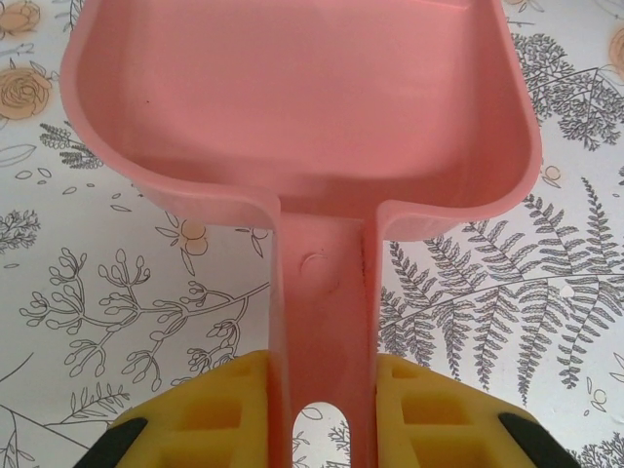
Input: whats closer to the camera the spot at 589,258 or the spot at 185,143
Output: The spot at 185,143.
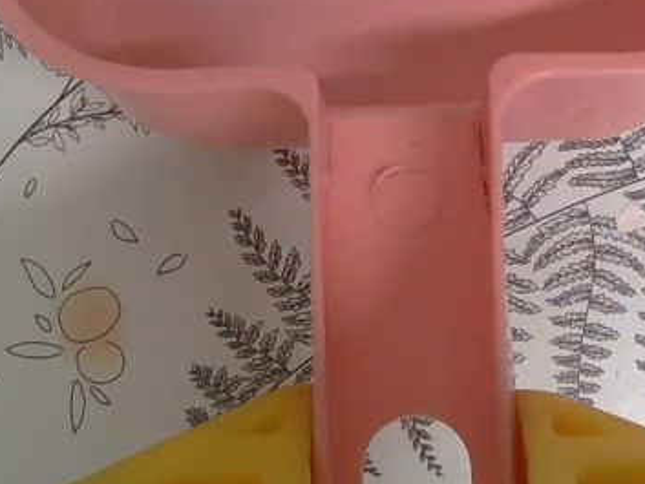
Input: whats closer to the camera the spot at 220,99 or the spot at 521,424
Output: The spot at 521,424.
